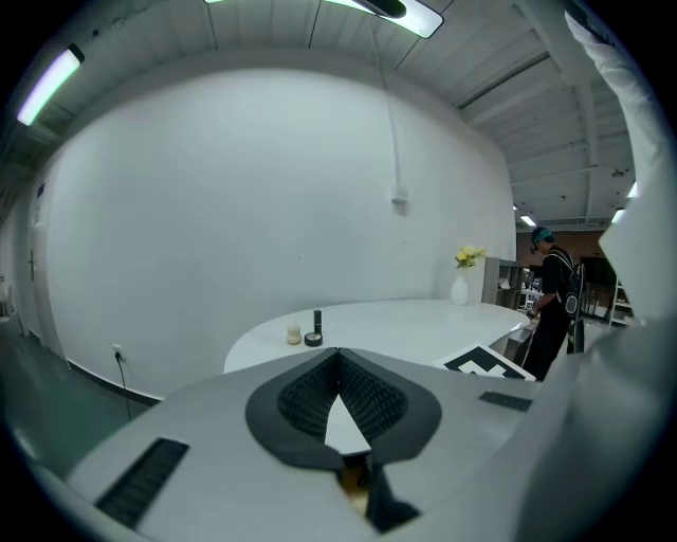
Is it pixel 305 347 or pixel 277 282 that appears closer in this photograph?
pixel 305 347

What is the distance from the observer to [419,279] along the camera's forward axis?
91.1 centimetres

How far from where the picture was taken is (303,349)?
36.6cm

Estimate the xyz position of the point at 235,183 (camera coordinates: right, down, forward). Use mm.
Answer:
(-472, -402, 603)

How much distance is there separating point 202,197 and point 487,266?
205.9 centimetres

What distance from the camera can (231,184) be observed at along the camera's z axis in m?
0.597

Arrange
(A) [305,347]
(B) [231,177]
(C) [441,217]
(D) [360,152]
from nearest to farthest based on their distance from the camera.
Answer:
(A) [305,347], (B) [231,177], (D) [360,152], (C) [441,217]

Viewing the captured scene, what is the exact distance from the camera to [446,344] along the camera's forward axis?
371mm

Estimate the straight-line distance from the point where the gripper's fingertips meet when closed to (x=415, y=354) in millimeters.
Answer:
331

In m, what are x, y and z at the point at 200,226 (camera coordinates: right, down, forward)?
(-0.622, -0.205, 0.573)

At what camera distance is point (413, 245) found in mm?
882

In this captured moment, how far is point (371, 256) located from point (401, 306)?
0.955 feet

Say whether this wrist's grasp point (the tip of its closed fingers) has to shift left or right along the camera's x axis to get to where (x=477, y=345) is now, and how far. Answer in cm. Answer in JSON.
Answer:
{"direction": "right", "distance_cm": 38.0}

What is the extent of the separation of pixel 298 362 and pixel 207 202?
0.834m

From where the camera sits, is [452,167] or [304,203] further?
[452,167]

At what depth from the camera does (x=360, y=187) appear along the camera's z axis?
2.522 ft

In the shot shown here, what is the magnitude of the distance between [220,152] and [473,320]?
1.358 metres

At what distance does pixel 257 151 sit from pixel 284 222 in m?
0.390

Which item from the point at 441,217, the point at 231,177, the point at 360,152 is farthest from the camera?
the point at 441,217

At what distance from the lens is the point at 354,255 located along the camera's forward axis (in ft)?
2.573

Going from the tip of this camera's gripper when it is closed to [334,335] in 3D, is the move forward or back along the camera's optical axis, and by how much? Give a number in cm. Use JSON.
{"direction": "forward", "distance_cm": 34.6}

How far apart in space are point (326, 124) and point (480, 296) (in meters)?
1.763

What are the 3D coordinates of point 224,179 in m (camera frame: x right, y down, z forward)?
(-0.525, -0.425, 0.585)

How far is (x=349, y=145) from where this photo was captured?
73.5 cm

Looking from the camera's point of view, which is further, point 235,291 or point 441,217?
point 441,217

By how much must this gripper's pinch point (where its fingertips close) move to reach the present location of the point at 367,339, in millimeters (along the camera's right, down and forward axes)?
(75, 140, 321)

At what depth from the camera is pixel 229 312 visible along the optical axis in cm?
63.6
